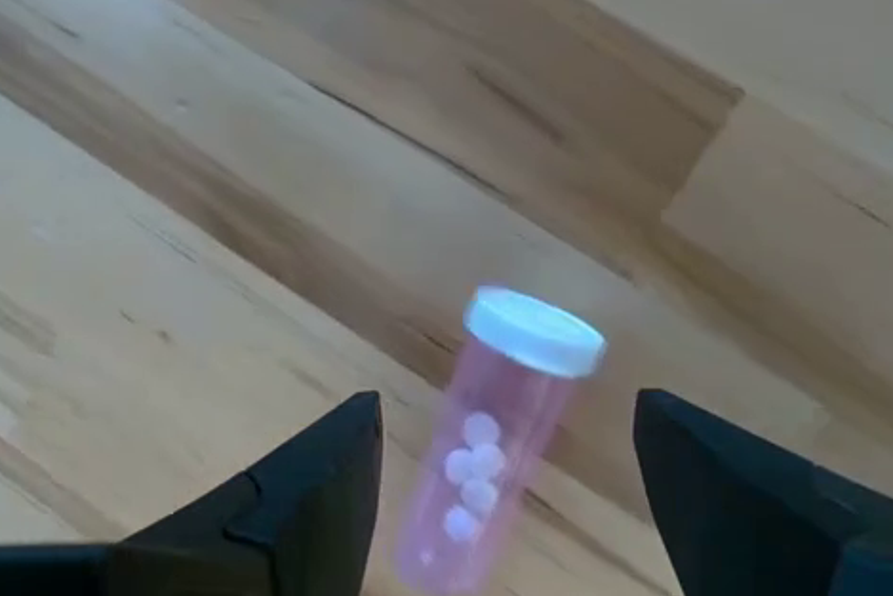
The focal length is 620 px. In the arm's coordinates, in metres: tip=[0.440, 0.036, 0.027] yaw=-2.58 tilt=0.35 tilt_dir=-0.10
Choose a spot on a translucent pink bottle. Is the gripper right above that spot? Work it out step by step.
Translucent pink bottle: pixel (534, 347)
Where the gripper would land: (542, 377)
Offset right in the picture ~ -0.002 m
Offset up in the picture ~ 0.007 m
Picture right, in the arm's axes = (cos(yaw), sin(yaw)) = (cos(-2.58), sin(-2.58)) = (-0.846, -0.533)
Picture up, in the arm's axes = (-sin(yaw), cos(yaw)) = (0.533, -0.846)
Move = offset right * picture right + offset up * picture up = -0.002 * (-0.846, -0.533) + 0.007 * (0.533, -0.846) = (0.005, -0.005) m
New position = tip + move = (0.440, 0.036) + (0.005, -0.005) = (0.445, 0.031) m
Length of the move = sqrt(0.005**2 + (-0.005)**2) = 0.007 m
Lined up (within 0.02 m)? 0.007 < 0.02, so yes
